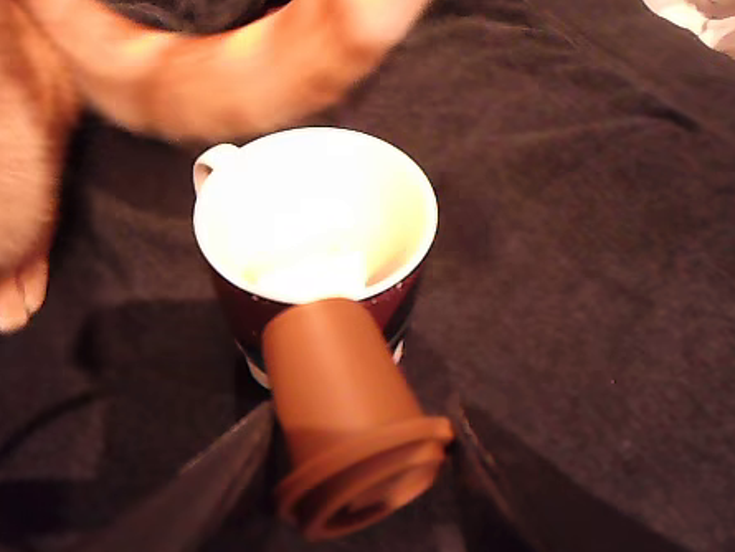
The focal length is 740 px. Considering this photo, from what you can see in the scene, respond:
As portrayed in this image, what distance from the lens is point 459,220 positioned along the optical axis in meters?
0.348

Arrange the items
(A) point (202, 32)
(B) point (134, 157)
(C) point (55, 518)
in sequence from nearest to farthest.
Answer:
(C) point (55, 518) < (B) point (134, 157) < (A) point (202, 32)

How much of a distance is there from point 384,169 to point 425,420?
169 millimetres

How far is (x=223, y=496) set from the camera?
92 mm

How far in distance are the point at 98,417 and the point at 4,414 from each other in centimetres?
3.6

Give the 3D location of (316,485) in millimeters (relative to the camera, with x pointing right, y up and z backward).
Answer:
(-8, -31, -110)

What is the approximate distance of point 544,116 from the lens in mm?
394

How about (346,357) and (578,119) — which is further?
(578,119)

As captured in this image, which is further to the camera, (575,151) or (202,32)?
(202,32)

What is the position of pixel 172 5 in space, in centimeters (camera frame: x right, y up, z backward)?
(-11.7, 16.2, -43.9)

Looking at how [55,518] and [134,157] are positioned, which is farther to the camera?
[134,157]

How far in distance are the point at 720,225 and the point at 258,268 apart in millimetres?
216

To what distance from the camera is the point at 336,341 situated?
4.99 inches

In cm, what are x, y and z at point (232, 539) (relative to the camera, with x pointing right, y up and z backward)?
(-1.7, -3.3, -9.5)

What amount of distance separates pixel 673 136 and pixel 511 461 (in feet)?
1.061

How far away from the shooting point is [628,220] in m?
0.351

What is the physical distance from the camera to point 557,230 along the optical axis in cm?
34.7

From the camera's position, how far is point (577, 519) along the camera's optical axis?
8.7 cm

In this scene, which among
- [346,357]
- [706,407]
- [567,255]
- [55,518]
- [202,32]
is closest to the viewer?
[346,357]

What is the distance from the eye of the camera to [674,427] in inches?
11.39

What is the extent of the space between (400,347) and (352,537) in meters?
0.073

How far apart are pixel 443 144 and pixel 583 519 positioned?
0.306 meters

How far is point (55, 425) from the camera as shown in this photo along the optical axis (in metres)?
0.278
